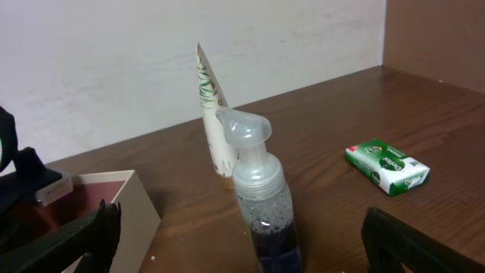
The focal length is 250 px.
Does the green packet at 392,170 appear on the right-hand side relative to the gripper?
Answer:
Yes
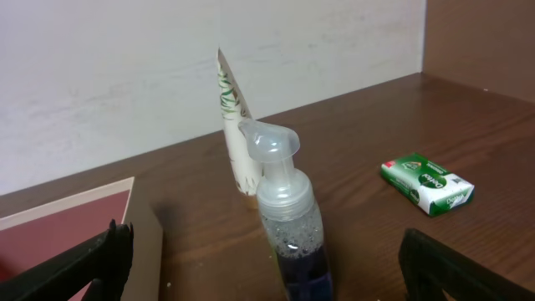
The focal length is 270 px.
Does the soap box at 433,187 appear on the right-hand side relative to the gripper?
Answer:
Yes
